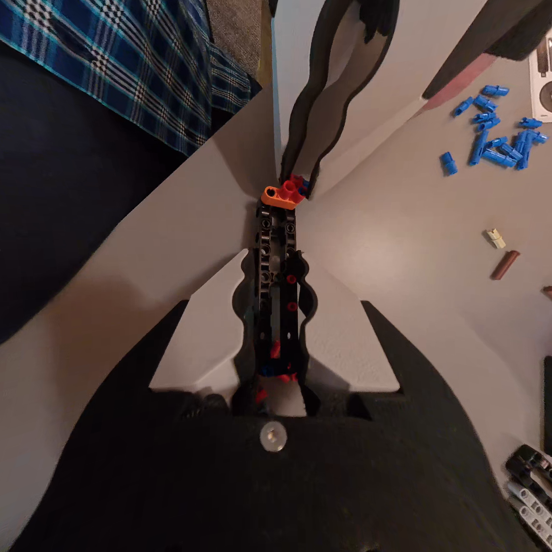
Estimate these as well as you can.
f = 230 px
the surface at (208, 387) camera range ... 6 centimetres
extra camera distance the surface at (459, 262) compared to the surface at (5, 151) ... 7 centimetres
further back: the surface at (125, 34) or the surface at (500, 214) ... the surface at (500, 214)
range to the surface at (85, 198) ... 13 centimetres
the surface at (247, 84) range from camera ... 24 centimetres
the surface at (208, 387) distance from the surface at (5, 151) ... 12 centimetres
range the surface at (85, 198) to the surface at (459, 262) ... 24 centimetres
